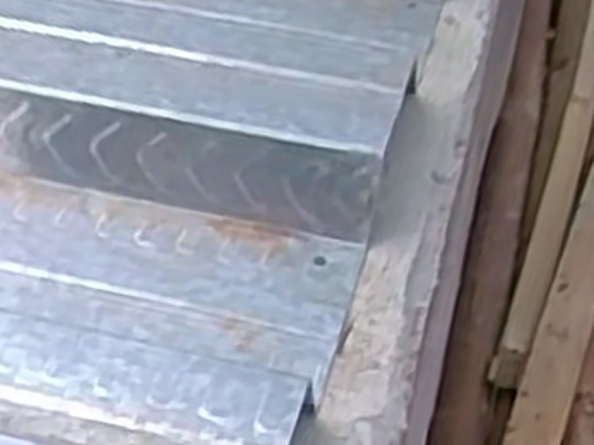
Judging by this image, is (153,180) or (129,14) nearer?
(153,180)

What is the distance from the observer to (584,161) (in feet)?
5.292

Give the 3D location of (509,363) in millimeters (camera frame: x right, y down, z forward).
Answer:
(230, 154, 1323)

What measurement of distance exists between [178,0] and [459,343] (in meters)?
0.600

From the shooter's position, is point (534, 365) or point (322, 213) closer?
point (322, 213)

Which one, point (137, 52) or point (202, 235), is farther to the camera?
point (137, 52)

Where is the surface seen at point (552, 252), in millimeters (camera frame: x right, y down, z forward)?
(304, 36, 1463)

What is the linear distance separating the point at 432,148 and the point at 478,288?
2.089 ft

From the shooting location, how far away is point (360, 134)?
730mm

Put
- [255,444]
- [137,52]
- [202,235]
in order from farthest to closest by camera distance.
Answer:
[137,52] > [202,235] > [255,444]

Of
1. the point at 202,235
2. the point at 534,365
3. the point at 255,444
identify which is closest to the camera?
the point at 255,444

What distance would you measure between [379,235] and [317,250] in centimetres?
4.0

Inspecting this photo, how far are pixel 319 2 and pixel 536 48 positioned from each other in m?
1.031

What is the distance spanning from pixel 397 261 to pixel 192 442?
0.230 m

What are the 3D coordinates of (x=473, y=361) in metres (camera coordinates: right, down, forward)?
(0.197, 0.156, 1.358)

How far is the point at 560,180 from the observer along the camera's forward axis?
161.0cm

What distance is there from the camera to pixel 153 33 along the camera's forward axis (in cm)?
83.3

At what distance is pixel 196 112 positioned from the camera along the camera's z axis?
2.460 feet

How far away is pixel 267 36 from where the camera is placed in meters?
0.838

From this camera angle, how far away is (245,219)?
73.7 centimetres

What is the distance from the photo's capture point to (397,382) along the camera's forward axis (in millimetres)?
656

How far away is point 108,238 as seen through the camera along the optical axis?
722 mm

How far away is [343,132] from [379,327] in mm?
126
